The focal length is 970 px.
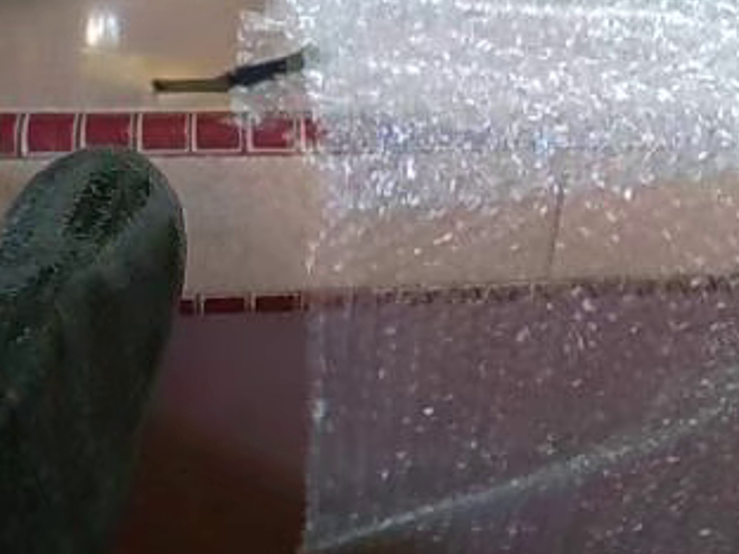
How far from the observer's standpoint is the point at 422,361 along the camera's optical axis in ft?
1.370

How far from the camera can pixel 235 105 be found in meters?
0.362

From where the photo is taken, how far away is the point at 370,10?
0.393 meters

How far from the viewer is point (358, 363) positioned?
41.4 centimetres

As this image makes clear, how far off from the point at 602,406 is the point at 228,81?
22.8cm

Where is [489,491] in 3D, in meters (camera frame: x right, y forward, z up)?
(0.060, 0.487, -0.105)

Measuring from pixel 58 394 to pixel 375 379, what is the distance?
354 mm

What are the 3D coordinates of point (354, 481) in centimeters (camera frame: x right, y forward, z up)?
(-0.7, 46.7, -9.6)

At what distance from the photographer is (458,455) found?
0.464 m

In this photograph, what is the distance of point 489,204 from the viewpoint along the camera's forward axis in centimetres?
35.7

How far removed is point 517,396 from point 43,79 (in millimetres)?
245

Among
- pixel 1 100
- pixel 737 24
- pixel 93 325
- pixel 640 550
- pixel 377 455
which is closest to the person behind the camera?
pixel 93 325

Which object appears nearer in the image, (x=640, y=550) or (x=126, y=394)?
(x=126, y=394)

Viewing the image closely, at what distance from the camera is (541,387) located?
438 mm

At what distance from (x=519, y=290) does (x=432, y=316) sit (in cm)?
3.8

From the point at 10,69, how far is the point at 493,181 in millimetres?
200

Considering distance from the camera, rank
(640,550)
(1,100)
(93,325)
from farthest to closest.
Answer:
(640,550)
(1,100)
(93,325)

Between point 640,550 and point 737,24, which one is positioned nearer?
point 737,24

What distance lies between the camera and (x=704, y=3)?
0.418m

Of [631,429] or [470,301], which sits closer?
[470,301]

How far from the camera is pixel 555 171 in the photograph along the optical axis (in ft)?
1.151

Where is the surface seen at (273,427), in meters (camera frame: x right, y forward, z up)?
(-0.043, 0.442, -0.066)

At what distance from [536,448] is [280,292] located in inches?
6.29
